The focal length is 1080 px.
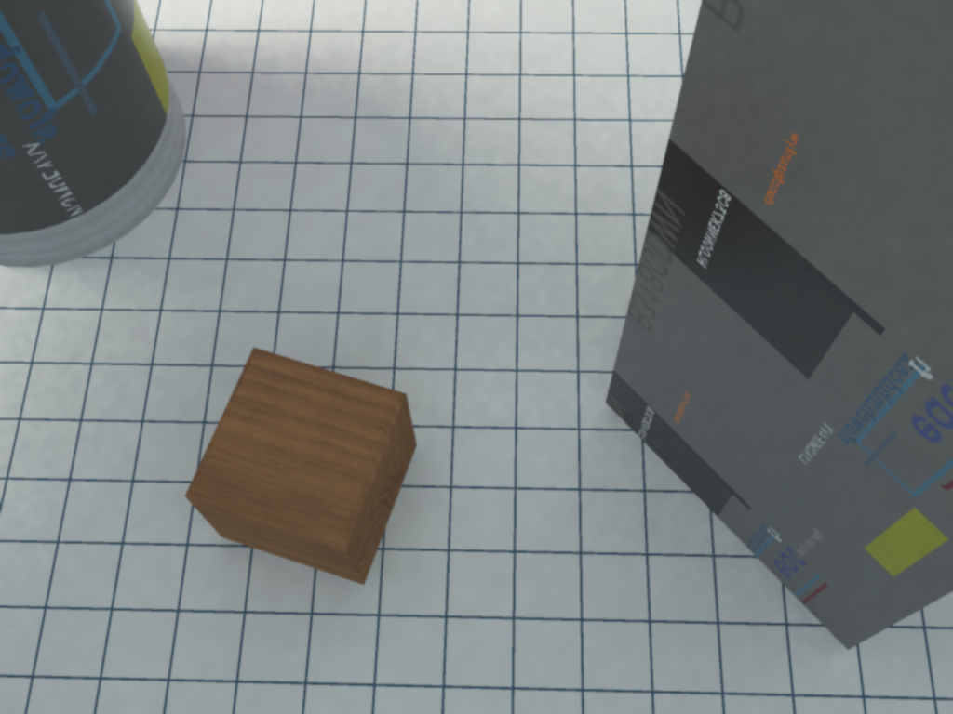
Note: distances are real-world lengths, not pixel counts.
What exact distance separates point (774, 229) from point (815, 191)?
12 millimetres

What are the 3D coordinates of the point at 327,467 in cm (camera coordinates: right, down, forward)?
(-2.7, 2.0, 19.7)

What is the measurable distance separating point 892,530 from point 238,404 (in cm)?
11.6

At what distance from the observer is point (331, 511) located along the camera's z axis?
19.4 centimetres

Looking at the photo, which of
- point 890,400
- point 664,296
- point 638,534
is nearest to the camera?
point 890,400

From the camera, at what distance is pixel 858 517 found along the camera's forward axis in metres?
0.173

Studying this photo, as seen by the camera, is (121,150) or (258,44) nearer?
(121,150)

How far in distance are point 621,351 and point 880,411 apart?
0.068 meters

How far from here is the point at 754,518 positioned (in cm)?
20.8

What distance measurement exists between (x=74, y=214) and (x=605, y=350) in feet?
0.397

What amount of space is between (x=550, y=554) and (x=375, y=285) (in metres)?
0.074

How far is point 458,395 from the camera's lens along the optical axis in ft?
0.777

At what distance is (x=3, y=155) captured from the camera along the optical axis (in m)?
0.215

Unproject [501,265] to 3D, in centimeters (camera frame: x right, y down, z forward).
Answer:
(0.6, -2.1, 25.0)

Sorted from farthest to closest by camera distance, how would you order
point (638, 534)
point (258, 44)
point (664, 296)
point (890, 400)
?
1. point (258, 44)
2. point (638, 534)
3. point (664, 296)
4. point (890, 400)

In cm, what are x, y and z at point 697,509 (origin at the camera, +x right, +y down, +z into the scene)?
(4.6, 3.2, 22.5)

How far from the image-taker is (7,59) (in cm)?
19.6

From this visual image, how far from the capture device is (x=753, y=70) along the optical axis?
123mm

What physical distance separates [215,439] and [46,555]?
5.4 centimetres

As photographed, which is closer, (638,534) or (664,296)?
(664,296)

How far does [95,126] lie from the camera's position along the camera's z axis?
224 millimetres

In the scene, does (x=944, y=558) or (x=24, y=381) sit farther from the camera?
(x=24, y=381)

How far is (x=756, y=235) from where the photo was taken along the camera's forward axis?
14.5 cm
